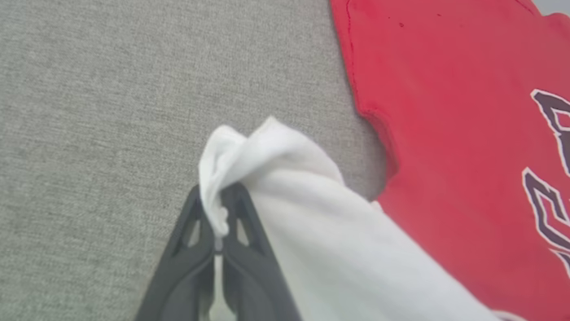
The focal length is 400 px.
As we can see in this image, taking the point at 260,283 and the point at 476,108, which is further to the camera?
the point at 476,108

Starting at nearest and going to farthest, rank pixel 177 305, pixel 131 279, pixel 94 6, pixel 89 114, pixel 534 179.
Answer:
pixel 177 305 → pixel 131 279 → pixel 89 114 → pixel 94 6 → pixel 534 179

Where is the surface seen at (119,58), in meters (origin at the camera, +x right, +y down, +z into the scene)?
(-0.081, -0.050, 0.187)

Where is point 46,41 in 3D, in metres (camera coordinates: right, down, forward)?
(-0.114, -0.057, 0.178)

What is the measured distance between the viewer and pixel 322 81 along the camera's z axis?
0.225 m

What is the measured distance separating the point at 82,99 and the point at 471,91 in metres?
0.224

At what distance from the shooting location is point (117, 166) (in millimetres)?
154

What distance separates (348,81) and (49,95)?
0.156m

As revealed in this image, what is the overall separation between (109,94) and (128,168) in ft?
0.133

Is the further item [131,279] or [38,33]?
[38,33]

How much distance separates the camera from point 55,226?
133mm

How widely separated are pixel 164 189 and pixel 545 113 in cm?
25.0

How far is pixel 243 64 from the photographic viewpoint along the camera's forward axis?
0.213 m

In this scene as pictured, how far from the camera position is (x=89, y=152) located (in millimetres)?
153

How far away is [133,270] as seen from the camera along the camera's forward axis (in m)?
0.135

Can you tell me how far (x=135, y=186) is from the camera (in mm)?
152

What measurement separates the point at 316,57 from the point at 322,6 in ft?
0.201

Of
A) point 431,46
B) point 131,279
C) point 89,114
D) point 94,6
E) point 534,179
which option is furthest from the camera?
point 431,46

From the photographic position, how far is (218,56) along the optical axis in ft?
0.689

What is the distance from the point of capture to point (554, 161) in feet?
0.809

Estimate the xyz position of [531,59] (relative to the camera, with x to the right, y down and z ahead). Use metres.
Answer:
(0.178, -0.074, 0.311)

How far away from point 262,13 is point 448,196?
5.91 inches

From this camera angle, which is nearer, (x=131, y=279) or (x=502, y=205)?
(x=131, y=279)
